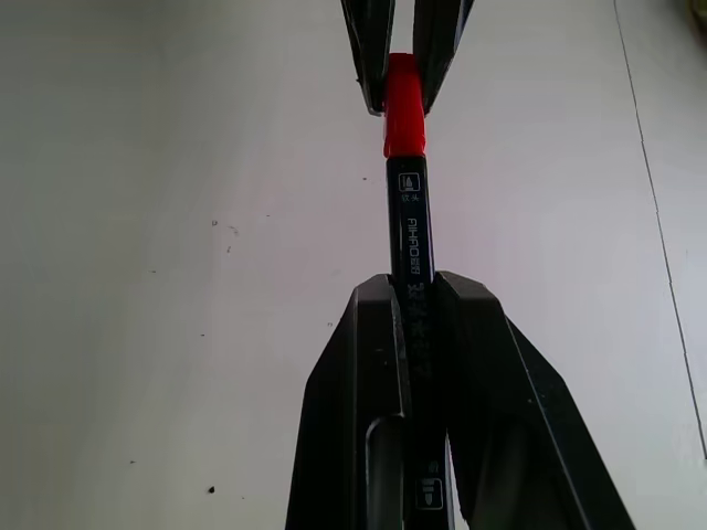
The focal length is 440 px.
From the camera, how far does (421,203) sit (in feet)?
0.315

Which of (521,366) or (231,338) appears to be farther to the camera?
(231,338)

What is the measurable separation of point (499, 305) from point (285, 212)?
0.136 metres

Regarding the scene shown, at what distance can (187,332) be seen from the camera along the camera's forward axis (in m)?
0.163

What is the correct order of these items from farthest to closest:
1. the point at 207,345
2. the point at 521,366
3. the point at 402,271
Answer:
the point at 207,345 → the point at 402,271 → the point at 521,366

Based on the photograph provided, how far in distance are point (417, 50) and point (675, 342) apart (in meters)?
0.243

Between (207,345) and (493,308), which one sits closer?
(493,308)

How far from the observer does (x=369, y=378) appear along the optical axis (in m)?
0.062

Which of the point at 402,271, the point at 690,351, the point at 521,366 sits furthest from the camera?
the point at 690,351

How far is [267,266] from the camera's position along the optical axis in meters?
0.185

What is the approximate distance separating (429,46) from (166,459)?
0.488 ft

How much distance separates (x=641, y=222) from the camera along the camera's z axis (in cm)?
27.6

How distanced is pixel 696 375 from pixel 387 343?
0.270 m

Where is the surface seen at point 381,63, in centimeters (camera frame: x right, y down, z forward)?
(0.8, -4.9, 10.6)

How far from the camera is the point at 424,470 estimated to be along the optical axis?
0.074m

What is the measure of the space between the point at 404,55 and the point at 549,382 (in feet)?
0.274

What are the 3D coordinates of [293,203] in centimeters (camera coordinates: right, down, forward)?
(-2.5, -2.8, 19.8)

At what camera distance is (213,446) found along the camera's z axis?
0.498 ft

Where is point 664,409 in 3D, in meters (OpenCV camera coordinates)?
(0.166, 0.076, 0.226)

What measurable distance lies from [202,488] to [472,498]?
11.3 centimetres

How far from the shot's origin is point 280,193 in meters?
0.197

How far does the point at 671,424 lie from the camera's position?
0.735 ft

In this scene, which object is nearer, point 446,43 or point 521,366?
point 521,366
